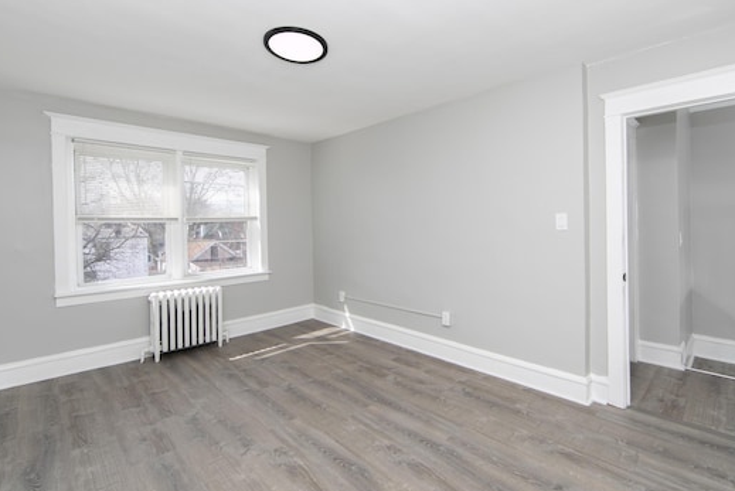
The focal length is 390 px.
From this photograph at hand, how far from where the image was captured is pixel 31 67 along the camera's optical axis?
2735mm

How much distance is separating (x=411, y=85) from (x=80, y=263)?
3.29 metres

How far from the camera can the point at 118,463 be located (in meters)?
2.23

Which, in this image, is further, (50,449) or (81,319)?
(81,319)

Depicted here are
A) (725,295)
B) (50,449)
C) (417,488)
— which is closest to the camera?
(417,488)

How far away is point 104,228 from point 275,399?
2332 mm

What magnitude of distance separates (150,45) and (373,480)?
2.77 metres

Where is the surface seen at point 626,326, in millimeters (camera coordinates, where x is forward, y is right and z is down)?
(2555, 1749, 538)

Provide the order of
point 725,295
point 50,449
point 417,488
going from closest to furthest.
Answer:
point 417,488 < point 50,449 < point 725,295

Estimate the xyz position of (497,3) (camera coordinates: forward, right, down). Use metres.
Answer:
(1.87, 0.66, -1.22)

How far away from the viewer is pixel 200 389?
315cm

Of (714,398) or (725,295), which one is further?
(725,295)

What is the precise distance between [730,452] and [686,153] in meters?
2.51

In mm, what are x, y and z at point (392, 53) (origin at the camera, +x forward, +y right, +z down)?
(2454, 172, -1252)

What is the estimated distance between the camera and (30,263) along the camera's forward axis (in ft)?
11.0

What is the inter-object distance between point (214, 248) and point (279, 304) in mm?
1038

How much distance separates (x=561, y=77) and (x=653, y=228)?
1.66 m

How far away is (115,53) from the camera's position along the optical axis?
8.16ft

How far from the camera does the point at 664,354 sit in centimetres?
327

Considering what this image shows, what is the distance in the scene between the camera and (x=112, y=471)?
2162mm

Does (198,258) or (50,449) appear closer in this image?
(50,449)

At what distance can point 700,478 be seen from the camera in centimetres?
188

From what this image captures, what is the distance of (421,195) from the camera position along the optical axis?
3.76 metres
